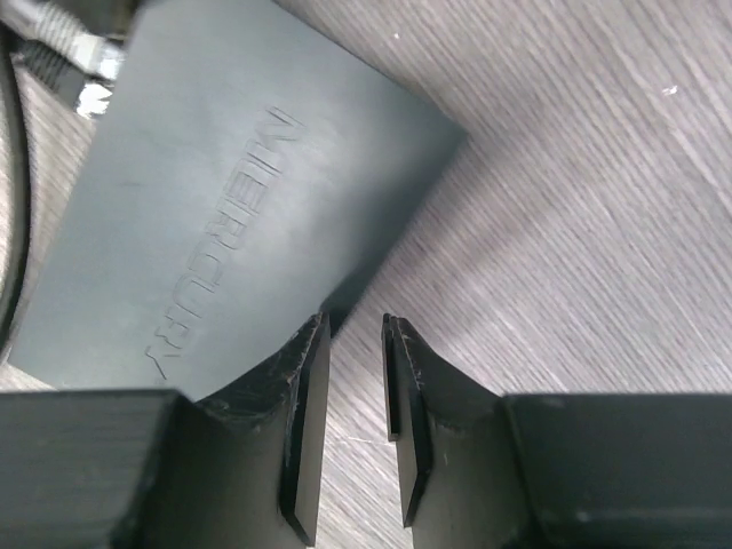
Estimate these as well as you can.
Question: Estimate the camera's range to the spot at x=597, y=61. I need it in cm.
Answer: Around 14 centimeters

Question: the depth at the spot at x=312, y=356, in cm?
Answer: Around 11 centimeters

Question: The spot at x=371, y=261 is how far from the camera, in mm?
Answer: Around 144 millimeters

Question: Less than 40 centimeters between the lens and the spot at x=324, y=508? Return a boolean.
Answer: True

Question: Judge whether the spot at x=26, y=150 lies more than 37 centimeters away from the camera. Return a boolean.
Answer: False

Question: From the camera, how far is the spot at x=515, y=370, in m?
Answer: Around 0.18 meters

